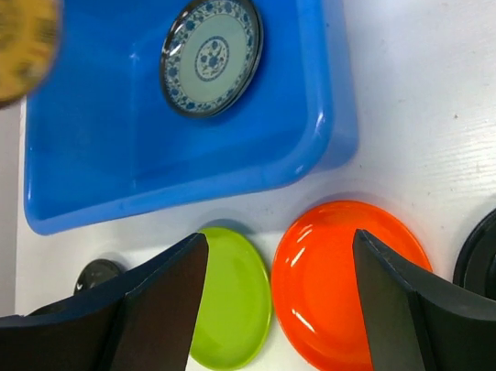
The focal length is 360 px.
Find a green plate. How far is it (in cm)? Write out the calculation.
Location: (232, 326)
Endpoints: (228, 370), (239, 234)
Size in pixels = sqrt((239 - 228)^2 + (370 - 234)^2) = 136 px
Actual size: about 14.1 cm
Distance from the camera = focal length * actual size / size in pixels = 360 * 14.1 / 136 = 37.3 cm
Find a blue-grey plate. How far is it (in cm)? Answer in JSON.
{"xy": [212, 49], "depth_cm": 42.3}
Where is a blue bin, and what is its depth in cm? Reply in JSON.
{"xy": [112, 153], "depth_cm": 48.0}
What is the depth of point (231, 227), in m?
0.401
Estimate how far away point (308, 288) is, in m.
0.334
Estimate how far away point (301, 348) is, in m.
0.326
